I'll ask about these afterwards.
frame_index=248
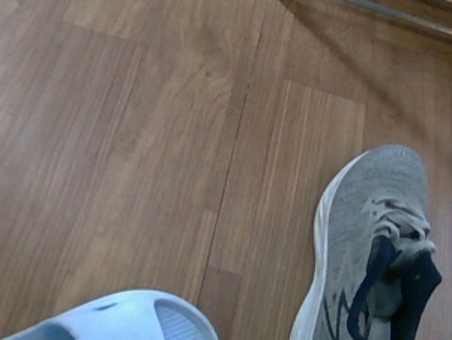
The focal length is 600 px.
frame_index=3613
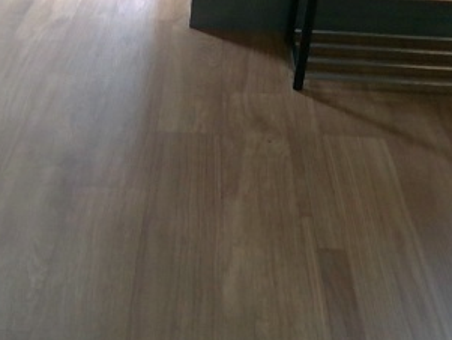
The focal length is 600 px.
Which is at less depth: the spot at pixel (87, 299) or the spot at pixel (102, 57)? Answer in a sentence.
When the spot at pixel (87, 299) and the spot at pixel (102, 57) are compared by distance to the camera, the closer is the spot at pixel (87, 299).
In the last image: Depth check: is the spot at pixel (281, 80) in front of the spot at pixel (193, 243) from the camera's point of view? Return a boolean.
false
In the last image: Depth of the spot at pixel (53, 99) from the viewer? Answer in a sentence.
The camera is separated from the spot at pixel (53, 99) by 98.5 cm.
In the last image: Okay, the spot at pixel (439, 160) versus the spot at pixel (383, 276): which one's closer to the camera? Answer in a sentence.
From the camera's viewpoint, the closer of the spot at pixel (439, 160) and the spot at pixel (383, 276) is the spot at pixel (383, 276).
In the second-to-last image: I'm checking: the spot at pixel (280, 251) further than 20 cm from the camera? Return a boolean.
true
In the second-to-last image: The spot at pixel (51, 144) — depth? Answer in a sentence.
The spot at pixel (51, 144) has a depth from the camera of 58.5 cm.
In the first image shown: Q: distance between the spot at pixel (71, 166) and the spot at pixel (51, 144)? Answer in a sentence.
The estimated distance from the spot at pixel (51, 144) to the spot at pixel (71, 166) is 3.0 cm.
